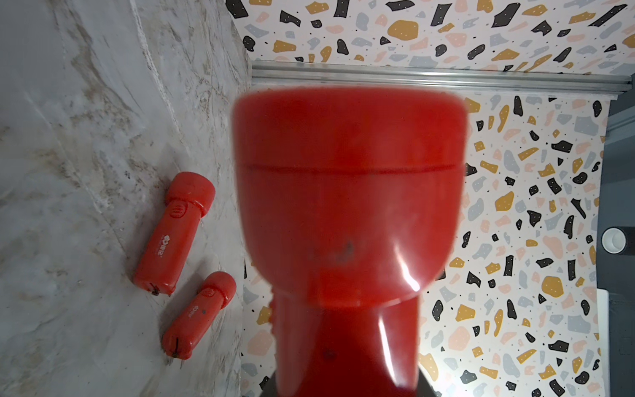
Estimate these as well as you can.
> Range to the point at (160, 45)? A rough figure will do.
Maybe 33 cm.
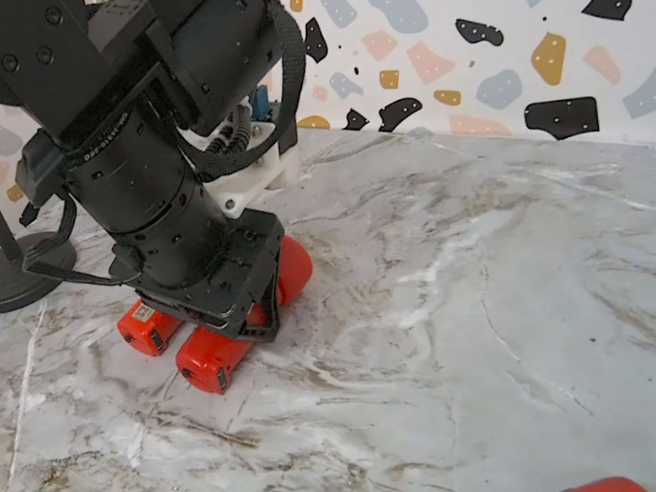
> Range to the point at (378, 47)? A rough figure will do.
Maybe 64 cm.
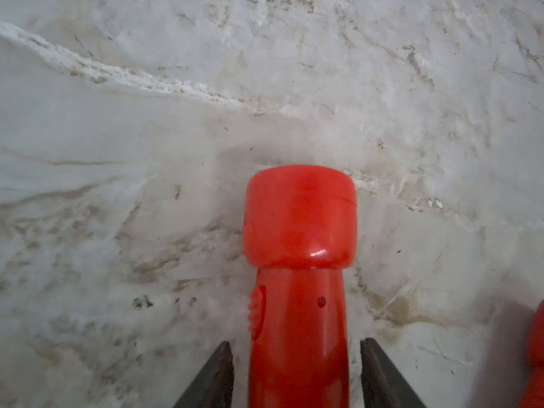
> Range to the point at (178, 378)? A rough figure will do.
Maybe 10 cm.
